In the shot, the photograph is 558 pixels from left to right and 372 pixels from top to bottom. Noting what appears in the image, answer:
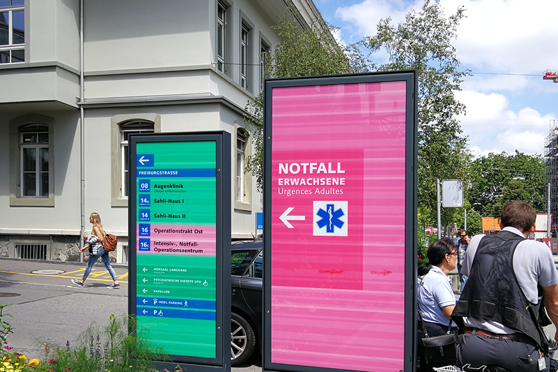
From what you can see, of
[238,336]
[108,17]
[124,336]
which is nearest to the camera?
[124,336]

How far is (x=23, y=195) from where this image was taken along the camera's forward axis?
18654 millimetres

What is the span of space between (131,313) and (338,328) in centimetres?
185

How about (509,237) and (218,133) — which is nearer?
(509,237)

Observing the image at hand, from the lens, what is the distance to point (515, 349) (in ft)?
10.6

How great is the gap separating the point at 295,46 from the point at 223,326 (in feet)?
38.8

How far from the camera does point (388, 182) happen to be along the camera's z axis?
14.7 ft

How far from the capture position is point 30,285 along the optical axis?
12.9m

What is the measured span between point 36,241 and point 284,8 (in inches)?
498

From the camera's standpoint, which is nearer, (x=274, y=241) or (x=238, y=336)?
(x=274, y=241)

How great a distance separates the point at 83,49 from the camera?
1830cm

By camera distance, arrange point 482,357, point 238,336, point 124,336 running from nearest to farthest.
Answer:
1. point 482,357
2. point 124,336
3. point 238,336

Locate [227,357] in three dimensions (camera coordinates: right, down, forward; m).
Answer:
(-0.43, 1.44, 4.79)

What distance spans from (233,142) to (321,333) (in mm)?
14735

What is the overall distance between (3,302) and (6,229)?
8.79 metres

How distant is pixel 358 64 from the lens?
14869mm

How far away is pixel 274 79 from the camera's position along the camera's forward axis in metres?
5.02

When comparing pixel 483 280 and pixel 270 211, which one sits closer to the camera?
pixel 483 280

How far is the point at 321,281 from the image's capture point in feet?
15.1

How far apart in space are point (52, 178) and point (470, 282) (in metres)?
17.1

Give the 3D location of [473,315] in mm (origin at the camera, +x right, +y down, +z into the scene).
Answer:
(1142, 759, 3343)

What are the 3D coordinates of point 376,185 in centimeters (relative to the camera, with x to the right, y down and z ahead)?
(77, 0, 451)

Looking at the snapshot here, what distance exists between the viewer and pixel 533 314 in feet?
10.9
